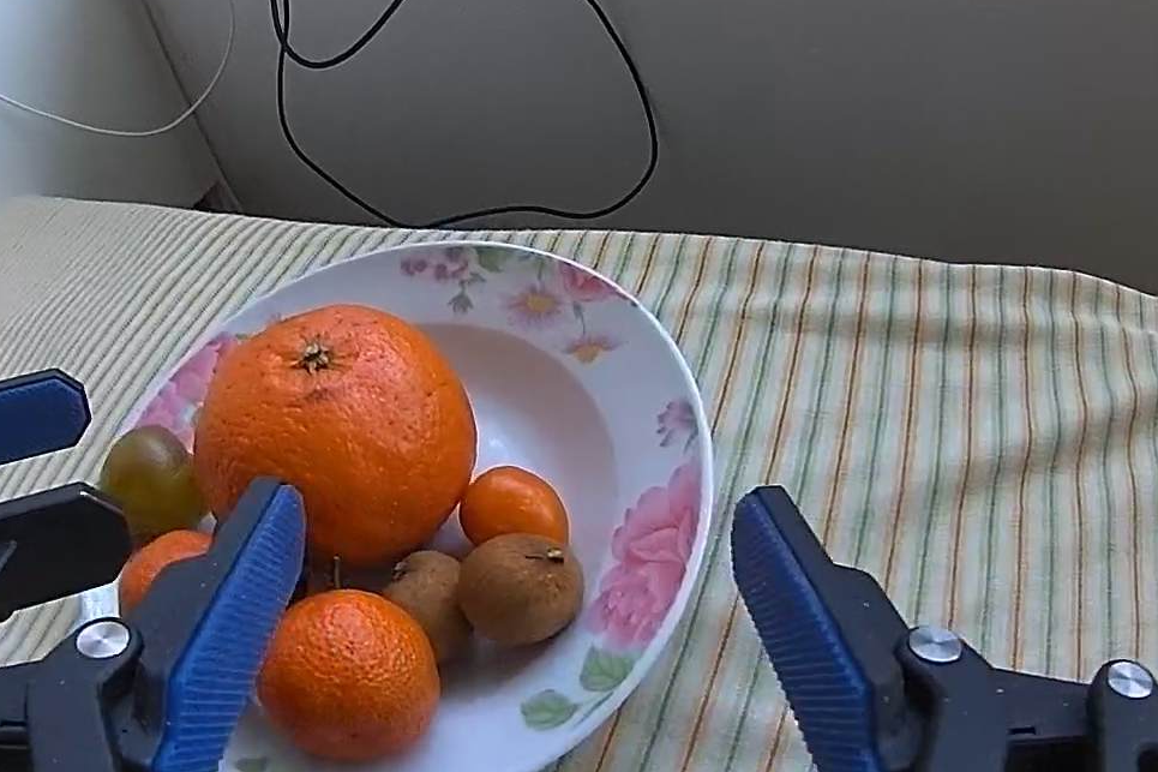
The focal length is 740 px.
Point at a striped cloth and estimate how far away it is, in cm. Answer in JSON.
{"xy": [1077, 473], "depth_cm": 15.7}
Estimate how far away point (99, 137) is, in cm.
55.2
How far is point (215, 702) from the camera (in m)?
0.075
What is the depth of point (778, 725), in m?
0.140
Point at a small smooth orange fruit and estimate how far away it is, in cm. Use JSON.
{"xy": [509, 500], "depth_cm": 17.6}
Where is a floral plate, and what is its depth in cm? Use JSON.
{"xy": [576, 381], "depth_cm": 20.7}
